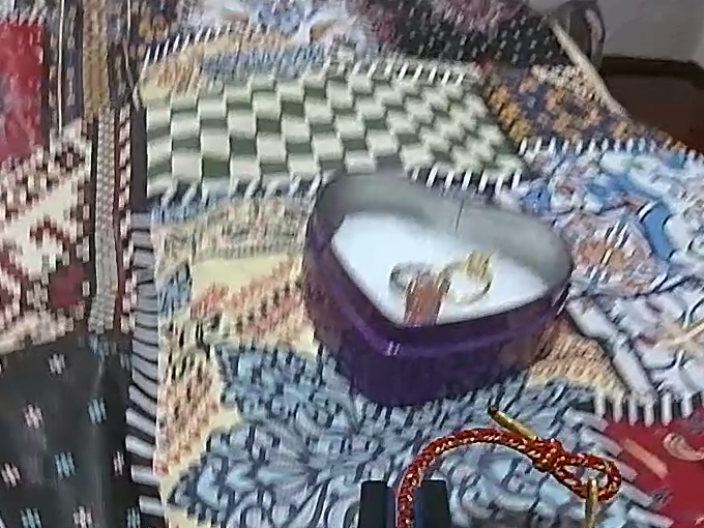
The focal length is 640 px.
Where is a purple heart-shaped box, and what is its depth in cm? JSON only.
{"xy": [397, 362], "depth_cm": 19.2}
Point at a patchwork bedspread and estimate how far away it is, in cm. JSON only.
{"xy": [40, 423], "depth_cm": 18.3}
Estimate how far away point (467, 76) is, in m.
0.40
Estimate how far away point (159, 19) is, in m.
0.53
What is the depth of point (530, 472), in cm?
18.3
